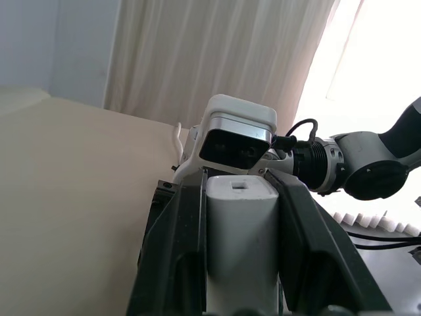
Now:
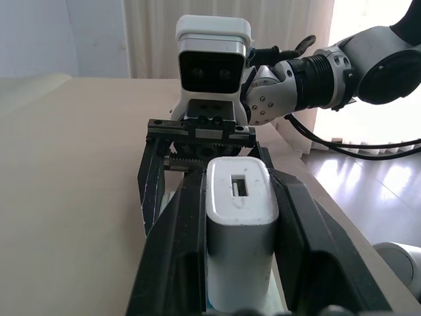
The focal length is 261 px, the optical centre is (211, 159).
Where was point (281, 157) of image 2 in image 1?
hidden
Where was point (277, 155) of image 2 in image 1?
hidden
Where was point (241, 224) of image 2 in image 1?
moved
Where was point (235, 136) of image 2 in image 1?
hidden
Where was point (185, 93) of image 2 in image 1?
[198, 160]
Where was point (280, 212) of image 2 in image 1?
on the gripper
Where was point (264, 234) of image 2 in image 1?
on the gripper
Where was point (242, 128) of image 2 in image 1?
hidden
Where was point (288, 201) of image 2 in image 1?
on the gripper
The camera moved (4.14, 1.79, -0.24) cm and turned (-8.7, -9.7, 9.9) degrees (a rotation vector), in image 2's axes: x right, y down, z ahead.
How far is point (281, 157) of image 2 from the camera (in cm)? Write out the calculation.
In image 1: hidden, so can't triangulate
Depth by eye ~ 29.6 cm
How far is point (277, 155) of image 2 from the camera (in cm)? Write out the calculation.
In image 1: hidden, so can't triangulate
Depth by eye ~ 30.2 cm
